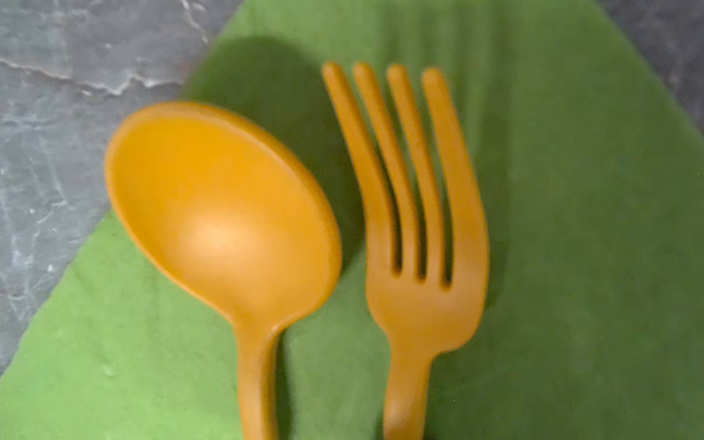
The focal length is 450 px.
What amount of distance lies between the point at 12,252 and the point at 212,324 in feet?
0.191

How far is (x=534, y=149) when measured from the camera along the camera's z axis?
0.068 m

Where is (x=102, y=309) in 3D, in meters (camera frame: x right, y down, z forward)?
(-0.056, 0.019, 0.112)

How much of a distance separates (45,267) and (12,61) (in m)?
0.045

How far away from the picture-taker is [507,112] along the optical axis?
0.068 meters

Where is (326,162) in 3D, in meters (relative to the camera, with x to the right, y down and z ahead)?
(-0.004, -0.009, 0.081)

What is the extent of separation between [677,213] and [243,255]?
0.237 ft

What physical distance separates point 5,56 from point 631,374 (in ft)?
0.444

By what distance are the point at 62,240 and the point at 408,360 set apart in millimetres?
86

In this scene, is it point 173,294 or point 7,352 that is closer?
point 173,294

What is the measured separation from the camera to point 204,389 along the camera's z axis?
0.109m

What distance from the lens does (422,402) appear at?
85mm

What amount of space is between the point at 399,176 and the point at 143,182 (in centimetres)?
4.5

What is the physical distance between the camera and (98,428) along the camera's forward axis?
0.126 meters

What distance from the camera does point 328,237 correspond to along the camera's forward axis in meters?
0.076

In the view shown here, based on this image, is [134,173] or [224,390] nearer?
[134,173]

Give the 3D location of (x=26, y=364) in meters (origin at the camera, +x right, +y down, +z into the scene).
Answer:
(-0.083, 0.035, 0.128)

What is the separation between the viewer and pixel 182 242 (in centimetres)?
8.9

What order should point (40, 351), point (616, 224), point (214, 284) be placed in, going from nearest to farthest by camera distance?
point (616, 224)
point (214, 284)
point (40, 351)

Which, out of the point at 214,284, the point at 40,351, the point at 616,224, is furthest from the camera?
the point at 40,351

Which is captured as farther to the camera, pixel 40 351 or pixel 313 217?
pixel 40 351

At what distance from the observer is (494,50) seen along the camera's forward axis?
66mm

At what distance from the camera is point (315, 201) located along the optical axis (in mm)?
74
